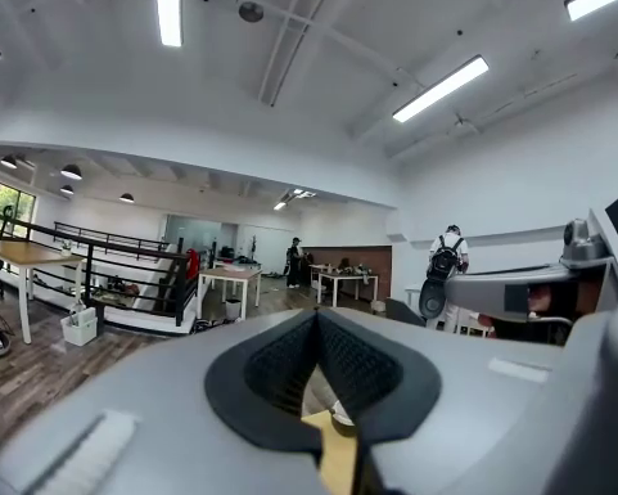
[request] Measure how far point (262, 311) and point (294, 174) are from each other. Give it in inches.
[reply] 103.8 in or so.
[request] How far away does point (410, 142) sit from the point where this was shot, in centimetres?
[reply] Depth: 309.3 cm.
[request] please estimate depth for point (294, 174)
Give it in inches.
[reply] Depth: 111.6 in.
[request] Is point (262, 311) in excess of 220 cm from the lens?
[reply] Yes.
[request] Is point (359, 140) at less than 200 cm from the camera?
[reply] No.
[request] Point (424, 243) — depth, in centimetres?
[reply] I'd estimate 336.5 cm.
